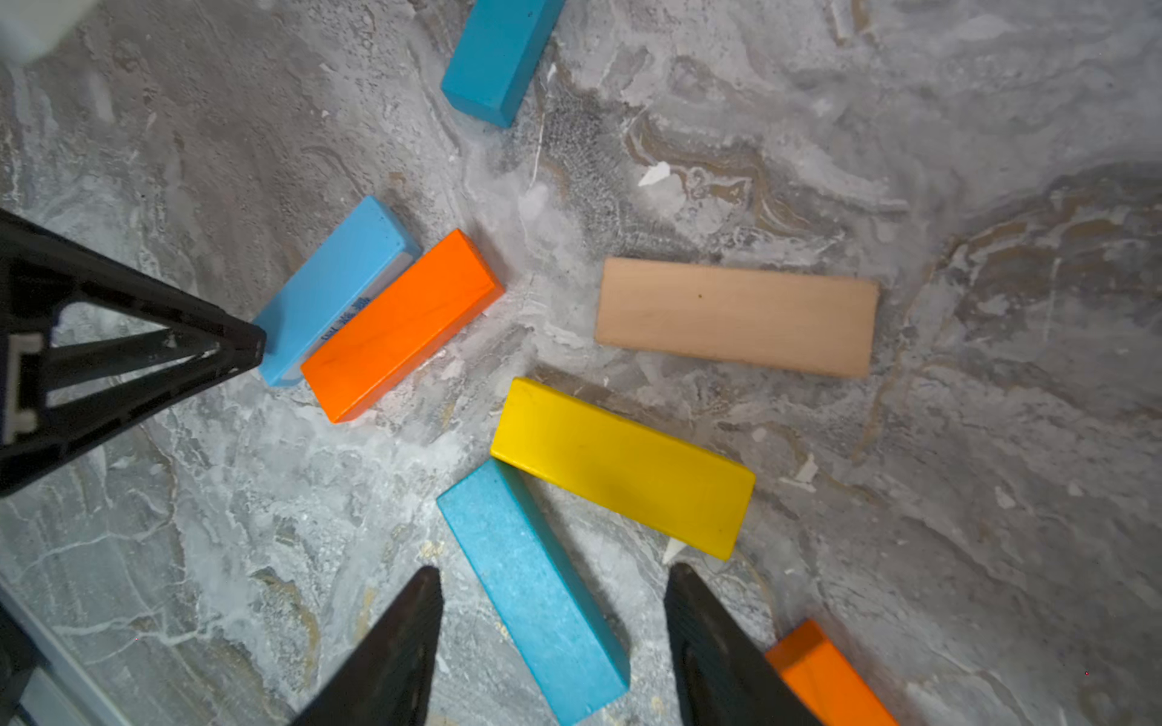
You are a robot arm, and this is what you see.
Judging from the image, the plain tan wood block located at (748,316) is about 9.0 centimeters long.
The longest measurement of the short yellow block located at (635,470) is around 9.1 centimeters.
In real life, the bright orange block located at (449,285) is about 8.9 centimeters long.
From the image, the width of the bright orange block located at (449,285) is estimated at 3.1 centimeters.
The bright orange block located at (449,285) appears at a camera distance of 16.3 centimeters.
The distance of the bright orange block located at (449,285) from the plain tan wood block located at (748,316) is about 11.2 centimeters.
